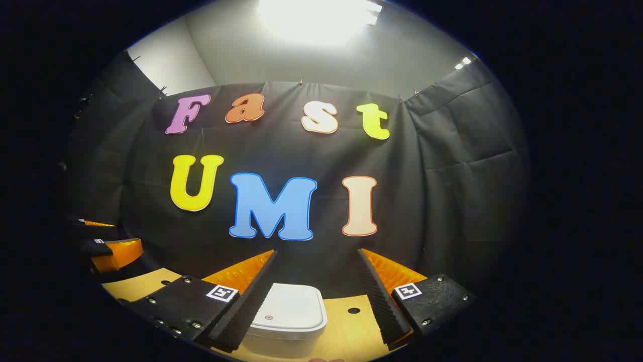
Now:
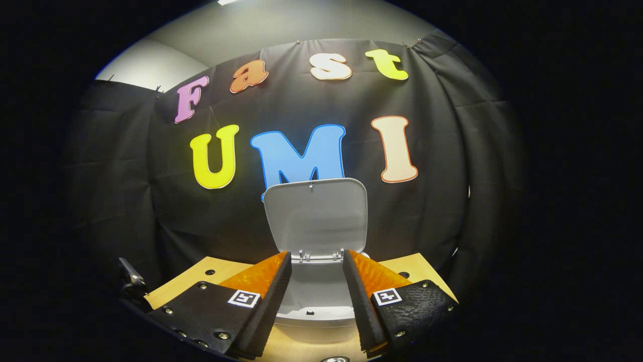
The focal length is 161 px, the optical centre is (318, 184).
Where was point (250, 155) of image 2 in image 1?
[228, 190]
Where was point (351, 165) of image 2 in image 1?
[316, 217]
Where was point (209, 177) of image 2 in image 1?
[184, 198]
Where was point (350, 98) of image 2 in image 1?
[329, 153]
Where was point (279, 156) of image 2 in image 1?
[253, 197]
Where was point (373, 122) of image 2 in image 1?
[344, 181]
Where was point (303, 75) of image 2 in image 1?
[294, 122]
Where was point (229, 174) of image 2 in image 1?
[204, 201]
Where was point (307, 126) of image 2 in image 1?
[284, 175]
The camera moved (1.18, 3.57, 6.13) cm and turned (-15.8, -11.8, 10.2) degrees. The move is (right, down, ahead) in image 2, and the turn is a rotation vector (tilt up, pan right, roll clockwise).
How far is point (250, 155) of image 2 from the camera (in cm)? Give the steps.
Match in image 1: (228, 190)
Lens distortion: too large to triangulate
Estimated depth ≈ 55.8 cm
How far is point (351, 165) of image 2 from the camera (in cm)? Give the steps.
Match in image 1: (316, 217)
Lens distortion: small
Corrected for the turn = (316, 217) rotated by (15.8, 11.8, -10.2) degrees = (351, 169)
Disparity in y = 169 - 165 = 4 px, too small to triangulate
Estimated depth ≈ 55.7 cm
